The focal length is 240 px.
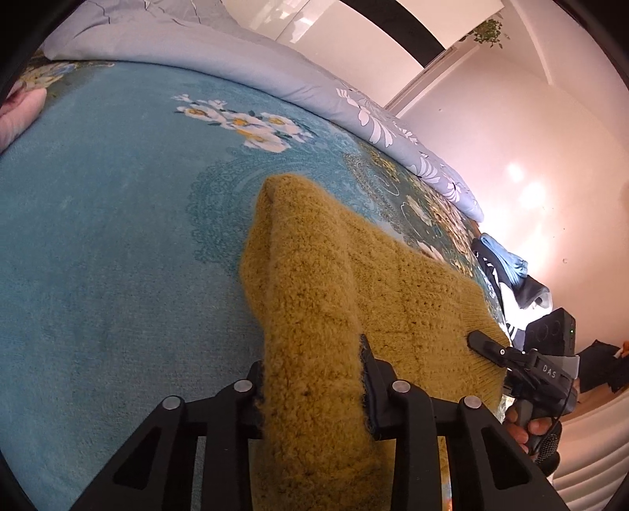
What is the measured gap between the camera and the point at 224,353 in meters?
0.13

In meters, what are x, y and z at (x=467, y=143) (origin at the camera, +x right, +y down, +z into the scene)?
(1.697, -1.517, 2.058)

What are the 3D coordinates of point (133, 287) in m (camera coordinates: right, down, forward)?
(-0.108, 0.006, 0.111)

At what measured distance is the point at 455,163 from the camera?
2188mm

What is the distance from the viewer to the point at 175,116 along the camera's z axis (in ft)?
0.67

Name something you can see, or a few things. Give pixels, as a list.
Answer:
- blue flowery blanket (109,243)

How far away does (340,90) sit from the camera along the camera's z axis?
518 mm

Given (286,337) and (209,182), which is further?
(209,182)

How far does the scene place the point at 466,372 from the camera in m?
0.18

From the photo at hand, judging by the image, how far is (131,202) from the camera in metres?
0.13

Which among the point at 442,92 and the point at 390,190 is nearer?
the point at 390,190

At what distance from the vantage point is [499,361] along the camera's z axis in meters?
0.18

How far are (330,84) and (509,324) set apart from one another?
853 millimetres

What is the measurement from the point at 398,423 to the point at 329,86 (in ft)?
2.16

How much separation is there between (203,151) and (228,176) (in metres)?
0.05

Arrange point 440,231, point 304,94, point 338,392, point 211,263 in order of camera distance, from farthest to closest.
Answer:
point 440,231
point 304,94
point 211,263
point 338,392

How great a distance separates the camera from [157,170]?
159 millimetres

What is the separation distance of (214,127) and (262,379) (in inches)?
11.51
